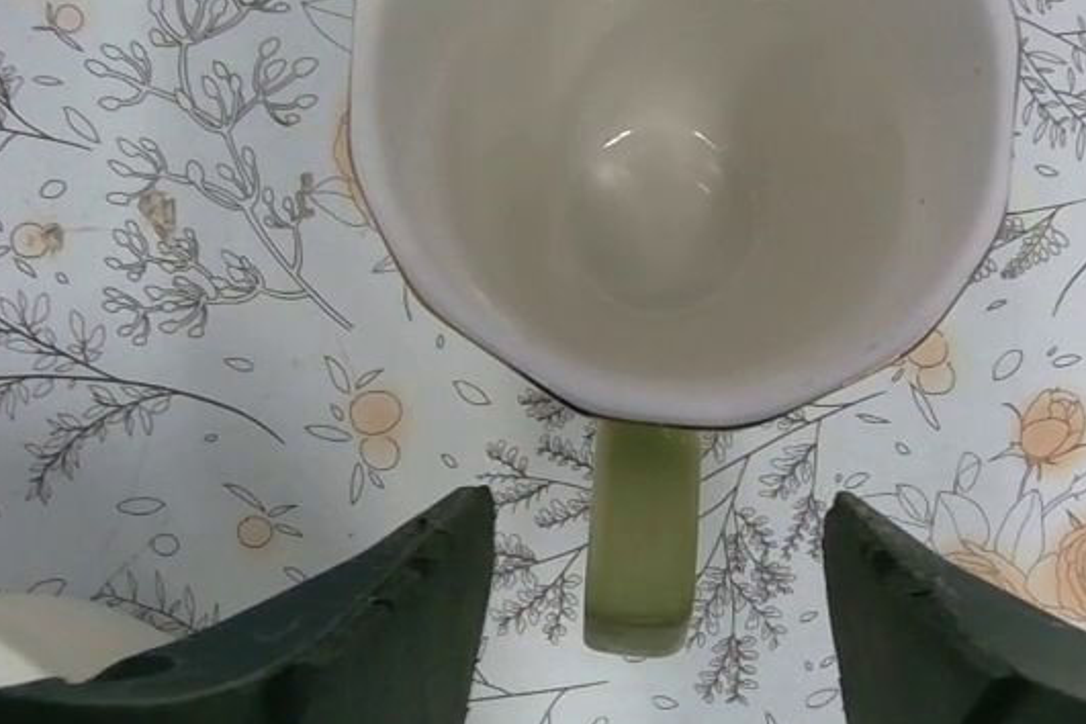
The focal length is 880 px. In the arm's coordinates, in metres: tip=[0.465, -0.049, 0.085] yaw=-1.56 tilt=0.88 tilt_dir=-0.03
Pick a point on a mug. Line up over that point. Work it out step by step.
Mug: pixel (641, 43)
Where the gripper would land: (654, 506)
Error right in the picture ≈ -0.002 m
Error up in the picture ≈ 0.073 m
Picture right, in the arm's axes = (cos(yaw), sin(yaw)) = (cos(-1.56), sin(-1.56)) = (0.011, -1.000)
Picture up, in the arm's axes = (-sin(yaw), cos(yaw)) = (1.000, 0.011)
Move = error right × picture right + error up × picture up = -0.002 × (0.011, -1.000) + 0.073 × (1.000, 0.011) = (0.073, 0.003) m
Target = tip + move = (0.465, -0.049) + (0.073, 0.003) = (0.538, -0.046) m
Distance to move = √(0.073² + 0.003²) = 0.073 m
Lined up before the move (within 0.02 m)? 0.073 ≥ 0.02, so no
